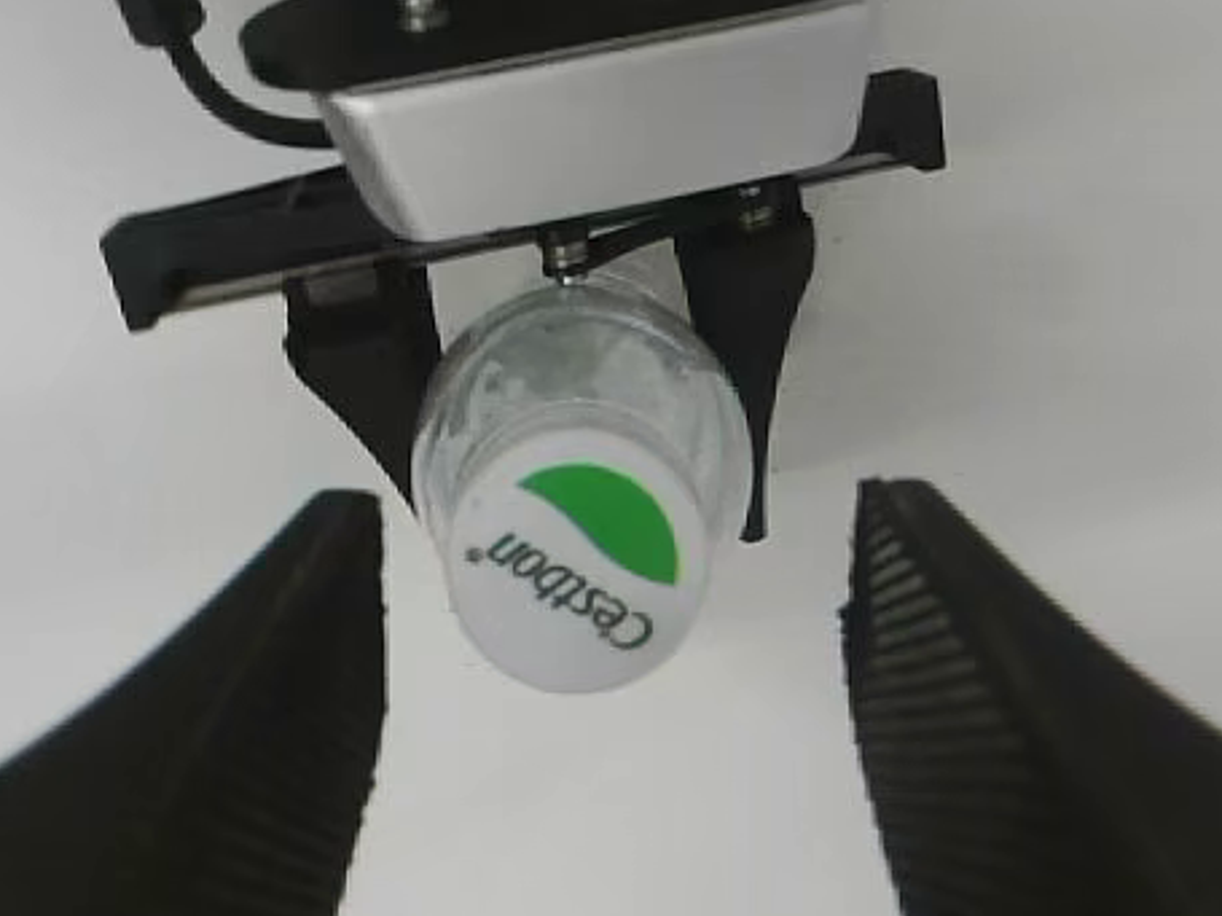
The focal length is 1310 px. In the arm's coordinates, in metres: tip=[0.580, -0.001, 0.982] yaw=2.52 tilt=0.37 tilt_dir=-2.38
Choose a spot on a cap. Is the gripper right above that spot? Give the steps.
Cap: pixel (565, 560)
Where the gripper would land: (597, 496)
Gap right in the picture: about -0.004 m
Gap up in the picture: about -0.008 m
Picture right, in the arm's axes = (cos(yaw), sin(yaw)) = (cos(2.52), sin(2.52)) = (-0.813, 0.582)
Picture up, in the arm's axes = (-sin(yaw), cos(yaw)) = (-0.582, -0.813)
Move = gap right * picture right + gap up * picture up = -0.004 * (-0.813, 0.582) + (-0.008) * (-0.582, -0.813) = (0.008, 0.004) m
Target = tip + move = (0.580, -0.001) + (0.008, 0.004) = (0.588, 0.003) m
Distance to move = sqrt(0.008^2 + 0.004^2) = 0.009 m
Lined up (within 0.02 m)? 0.009 < 0.02, so yes
